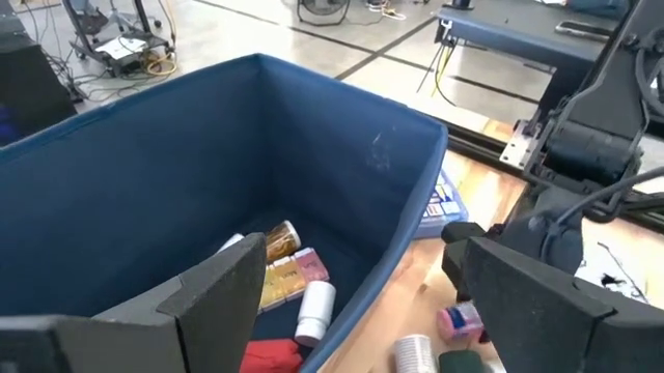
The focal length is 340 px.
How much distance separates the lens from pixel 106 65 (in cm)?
260.9

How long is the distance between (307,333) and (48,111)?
2541mm

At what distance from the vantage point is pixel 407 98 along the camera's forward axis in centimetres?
86.4

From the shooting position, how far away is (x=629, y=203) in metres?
0.57

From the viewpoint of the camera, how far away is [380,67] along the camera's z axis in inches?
110.88

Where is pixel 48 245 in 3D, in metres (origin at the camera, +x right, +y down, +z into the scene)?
(-0.264, 0.051, 0.305)

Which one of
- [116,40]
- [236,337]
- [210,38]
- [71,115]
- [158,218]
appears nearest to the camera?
[236,337]

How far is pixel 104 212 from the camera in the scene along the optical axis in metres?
0.34

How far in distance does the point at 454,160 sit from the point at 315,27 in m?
3.20

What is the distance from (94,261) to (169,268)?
0.10 meters

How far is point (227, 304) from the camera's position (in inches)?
2.99

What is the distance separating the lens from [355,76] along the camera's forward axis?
2.70 metres

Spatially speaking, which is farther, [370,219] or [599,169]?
[370,219]

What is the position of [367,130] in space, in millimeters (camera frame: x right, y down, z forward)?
(36, -66, 370)

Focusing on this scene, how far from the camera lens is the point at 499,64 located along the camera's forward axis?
10.119 feet

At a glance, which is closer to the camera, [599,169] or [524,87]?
[599,169]

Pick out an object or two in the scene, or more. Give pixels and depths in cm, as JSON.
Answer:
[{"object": "bin", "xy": [342, 187], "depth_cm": 44.2}]

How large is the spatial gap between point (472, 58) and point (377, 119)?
3306 mm
